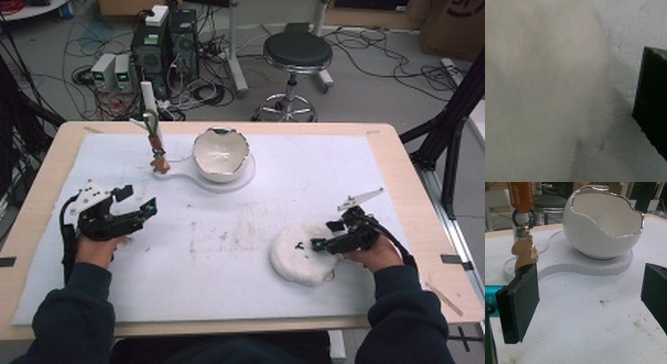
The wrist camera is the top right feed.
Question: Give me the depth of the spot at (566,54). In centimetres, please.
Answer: 10.0 cm

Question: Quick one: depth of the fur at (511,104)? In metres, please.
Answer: 0.096 m

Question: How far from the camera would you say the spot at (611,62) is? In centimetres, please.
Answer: 11.4 cm

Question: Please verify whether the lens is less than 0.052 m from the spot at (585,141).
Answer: no

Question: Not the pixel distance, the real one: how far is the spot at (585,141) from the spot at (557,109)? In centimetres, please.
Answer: 1.5 cm

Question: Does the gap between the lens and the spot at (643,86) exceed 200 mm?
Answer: no

